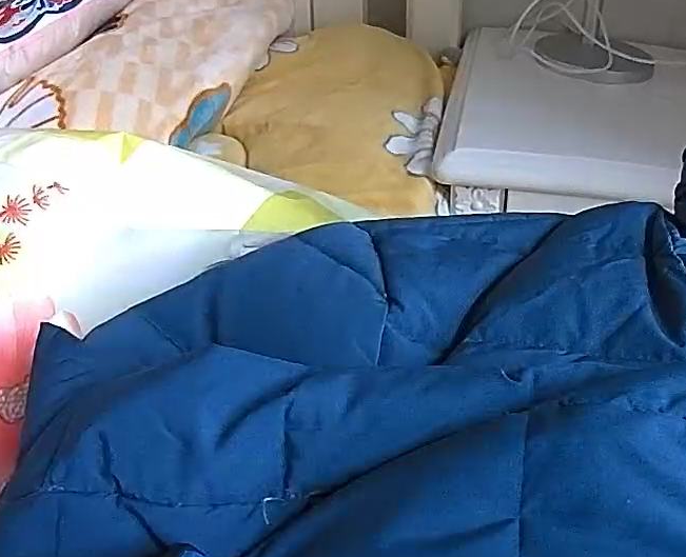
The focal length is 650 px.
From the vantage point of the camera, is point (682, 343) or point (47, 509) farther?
point (682, 343)

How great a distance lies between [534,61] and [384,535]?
687 mm

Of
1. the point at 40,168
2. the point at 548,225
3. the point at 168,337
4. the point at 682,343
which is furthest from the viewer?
the point at 40,168

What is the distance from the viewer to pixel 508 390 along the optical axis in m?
0.125

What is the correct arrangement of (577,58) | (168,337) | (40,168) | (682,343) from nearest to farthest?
(682,343), (168,337), (40,168), (577,58)

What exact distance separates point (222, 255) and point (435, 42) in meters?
0.661

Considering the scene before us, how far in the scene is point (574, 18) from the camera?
71.6 cm

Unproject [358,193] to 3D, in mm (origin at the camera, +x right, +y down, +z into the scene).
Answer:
(12, -69, 527)

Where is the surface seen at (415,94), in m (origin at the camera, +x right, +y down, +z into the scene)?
(0.068, -0.191, 0.651)

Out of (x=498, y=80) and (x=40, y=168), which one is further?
(x=498, y=80)

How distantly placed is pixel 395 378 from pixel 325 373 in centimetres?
1.5

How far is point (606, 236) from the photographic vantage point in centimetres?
18.1

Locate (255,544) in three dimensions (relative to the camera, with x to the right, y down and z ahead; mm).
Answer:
(-18, 48, 112)

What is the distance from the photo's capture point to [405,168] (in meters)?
0.551

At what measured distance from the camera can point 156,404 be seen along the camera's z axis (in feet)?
0.414

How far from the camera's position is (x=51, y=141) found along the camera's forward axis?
23.6 cm

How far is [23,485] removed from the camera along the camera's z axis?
0.384 feet

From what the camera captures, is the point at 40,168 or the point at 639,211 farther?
the point at 40,168

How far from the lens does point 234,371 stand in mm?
132

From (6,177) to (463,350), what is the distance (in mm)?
179

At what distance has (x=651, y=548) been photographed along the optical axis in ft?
0.310

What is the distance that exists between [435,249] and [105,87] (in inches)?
18.67

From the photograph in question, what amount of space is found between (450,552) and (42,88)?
23.46 inches
